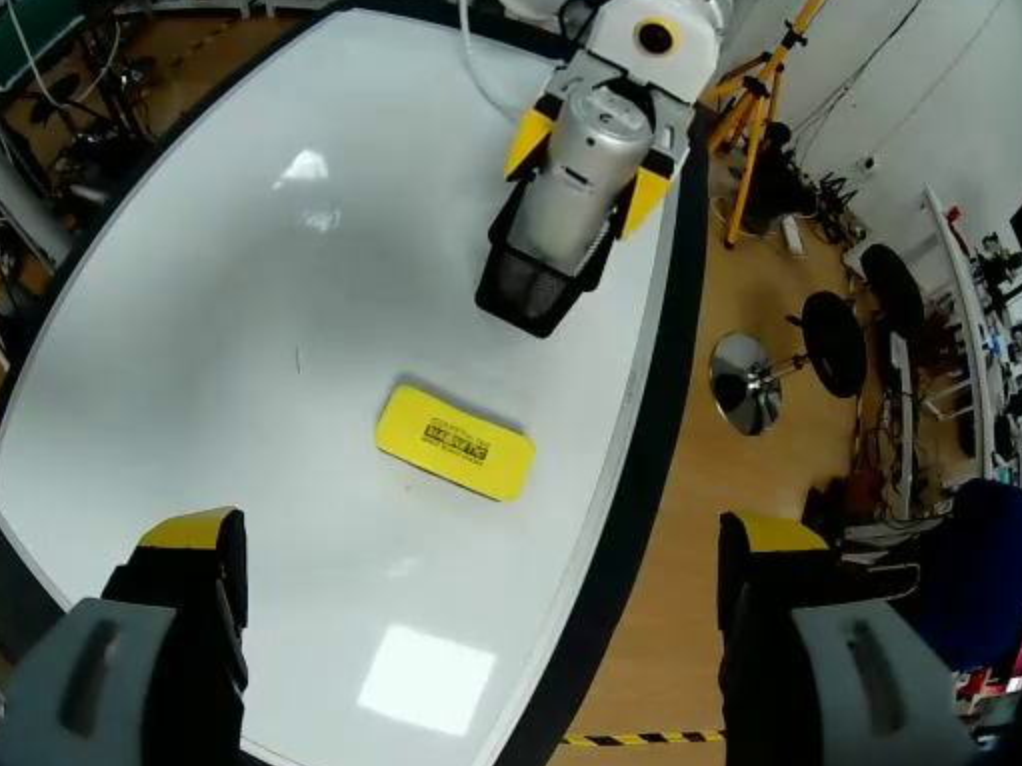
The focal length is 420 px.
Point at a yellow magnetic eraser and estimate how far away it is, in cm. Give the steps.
Location: (461, 447)
Endpoints: (382, 412), (525, 475)
Apparent size = sqrt((525 - 382)^2 + (475 - 412)^2) = 156 px
Actual size ≈ 10.9 cm
Depth = focal length * actual size / apparent size = 420 * 10.9 / 156 = 29.3 cm
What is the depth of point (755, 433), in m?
1.217
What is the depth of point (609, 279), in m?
0.390
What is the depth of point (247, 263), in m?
0.337
